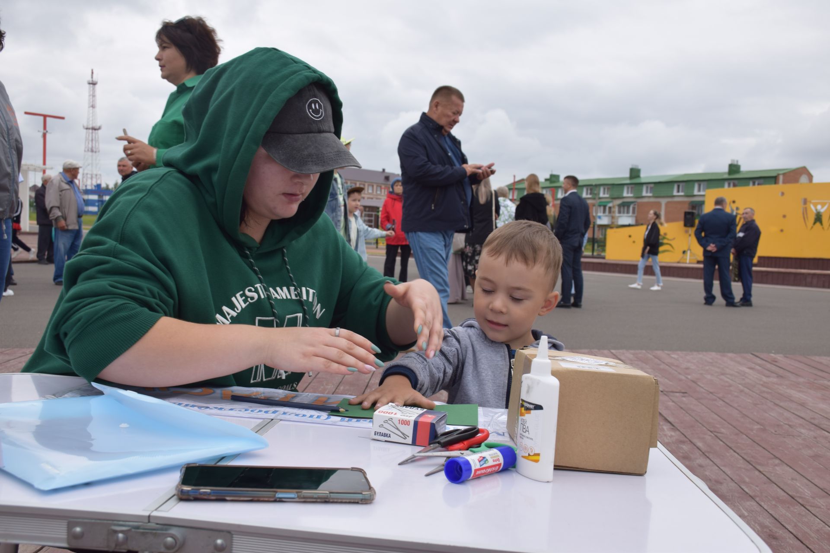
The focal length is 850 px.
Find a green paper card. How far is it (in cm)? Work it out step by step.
Position in the image: (451, 412)
Edge pixels: (332, 414), (477, 415)
Apparent span = sqrt((477 - 332)^2 + (415 - 414)^2) = 145 px
Real span ≈ 17.2 cm
Depth = focal length * real span / apparent span = 850 * 17.2 / 145 = 100.8 cm
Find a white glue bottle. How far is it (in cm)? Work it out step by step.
Position in the image: (538, 419)
Edge pixels: (534, 478), (543, 336)
Apparent span = sqrt((543 - 534)^2 + (478 - 336)^2) = 142 px
Real span ≈ 13.4 cm
Depth = focal length * real span / apparent span = 850 * 13.4 / 142 = 80.2 cm
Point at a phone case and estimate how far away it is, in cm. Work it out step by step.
Position in the image: (277, 492)
Edge pixels: (176, 489), (373, 492)
Apparent span = sqrt((373 - 176)^2 + (492 - 489)^2) = 197 px
Real span ≈ 16.0 cm
Depth = focal length * real span / apparent span = 850 * 16.0 / 197 = 69.0 cm
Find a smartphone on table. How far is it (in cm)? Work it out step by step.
Position in the image: (274, 484)
Edge pixels: (179, 481), (373, 489)
Apparent span = sqrt((373 - 179)^2 + (489 - 481)^2) = 194 px
Real span ≈ 16.1 cm
Depth = focal length * real span / apparent span = 850 * 16.1 / 194 = 70.5 cm
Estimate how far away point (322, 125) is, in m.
1.131
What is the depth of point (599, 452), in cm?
82.5
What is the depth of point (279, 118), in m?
1.092
